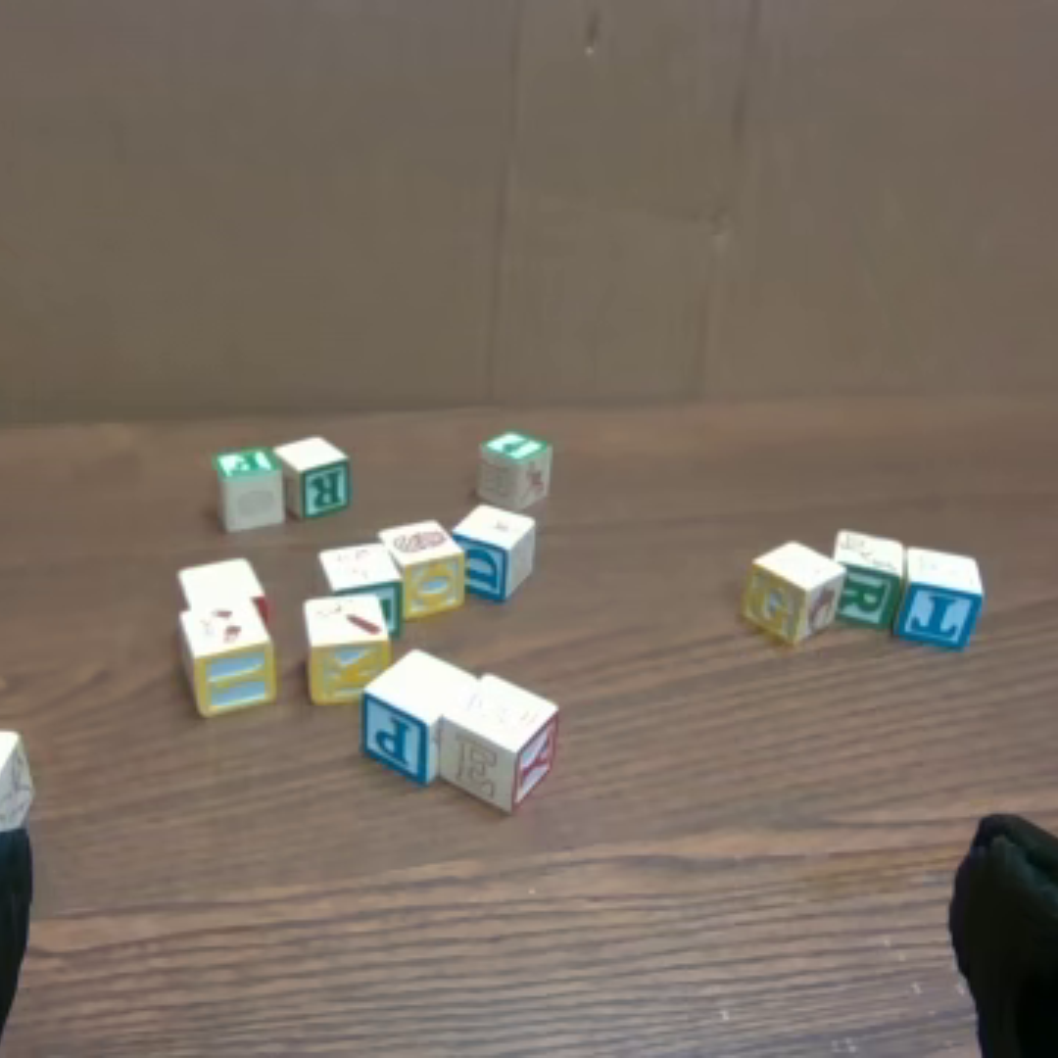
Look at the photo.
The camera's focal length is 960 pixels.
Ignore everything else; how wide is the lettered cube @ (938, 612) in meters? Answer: 0.031 m
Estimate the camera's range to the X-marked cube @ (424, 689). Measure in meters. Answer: 0.337 m
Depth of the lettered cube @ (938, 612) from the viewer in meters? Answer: 0.416 m
